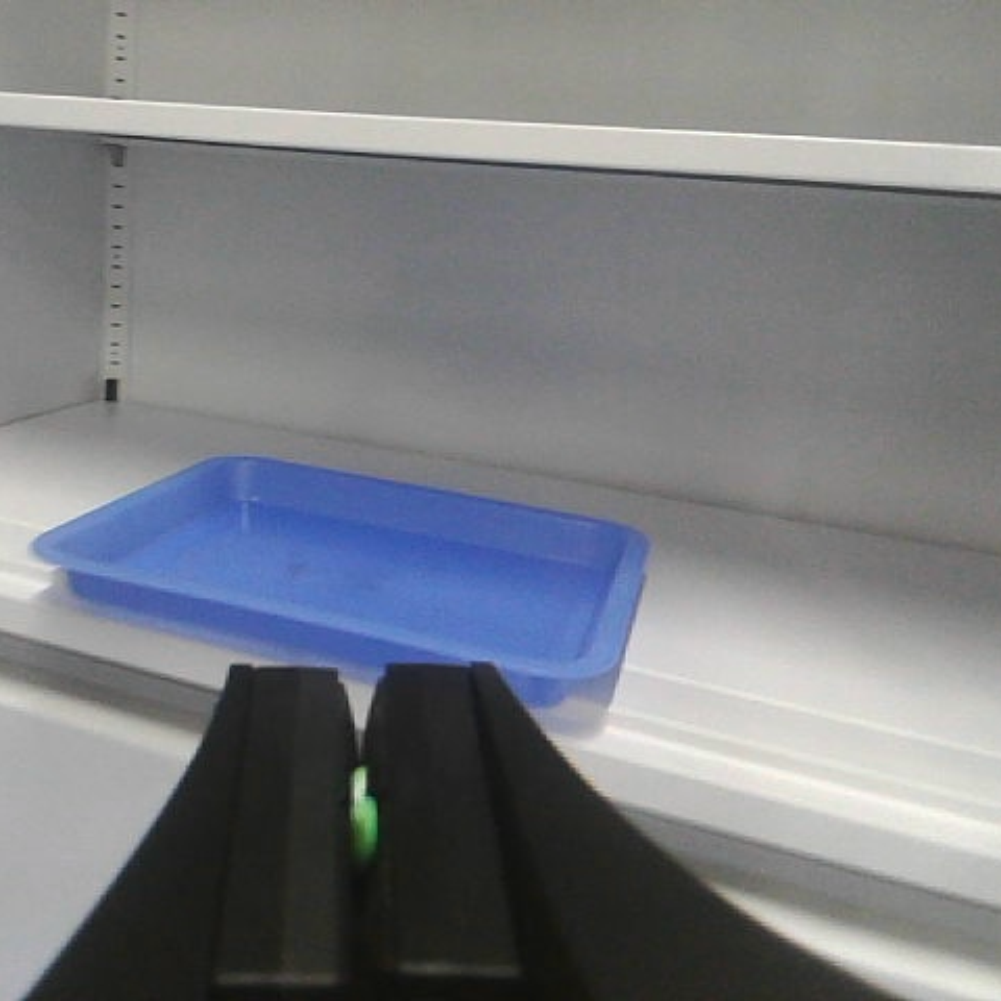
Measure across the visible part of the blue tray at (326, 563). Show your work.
True size ≈ 33.1 cm
Edges: (83, 515), (631, 624)
Apparent size = √((631 − 83)² + (624 − 515)²) = 559 px
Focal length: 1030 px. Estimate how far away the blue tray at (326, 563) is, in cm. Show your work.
Distance = focal length × true size / apparent size = 1030 × 33.1 / 559 = 61.0 cm
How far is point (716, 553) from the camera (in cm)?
74.6
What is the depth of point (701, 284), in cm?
84.1
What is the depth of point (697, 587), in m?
0.678
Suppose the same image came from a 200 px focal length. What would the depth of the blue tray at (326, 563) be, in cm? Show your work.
Distance = focal length × true size / apparent size = 200 × 33.1 / 559 = 11.8 cm
